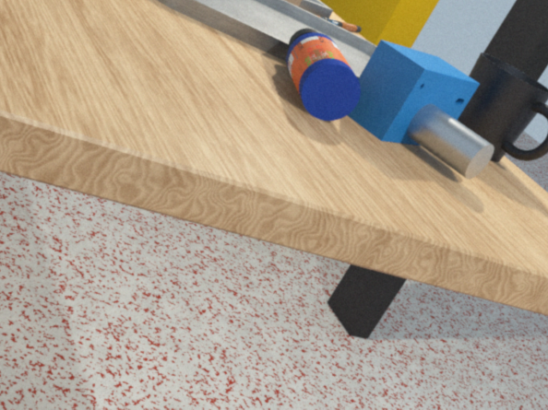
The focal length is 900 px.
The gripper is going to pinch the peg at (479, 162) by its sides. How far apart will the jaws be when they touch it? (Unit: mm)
32 millimetres
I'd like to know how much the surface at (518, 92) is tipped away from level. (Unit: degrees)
86 deg
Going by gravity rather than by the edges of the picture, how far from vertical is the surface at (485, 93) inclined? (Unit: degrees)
4 deg
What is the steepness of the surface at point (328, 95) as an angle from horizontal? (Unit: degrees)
90 deg
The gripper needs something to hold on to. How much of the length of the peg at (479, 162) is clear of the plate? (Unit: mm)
60 millimetres
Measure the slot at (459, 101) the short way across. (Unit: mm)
6 millimetres
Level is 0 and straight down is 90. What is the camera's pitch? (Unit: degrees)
20 deg
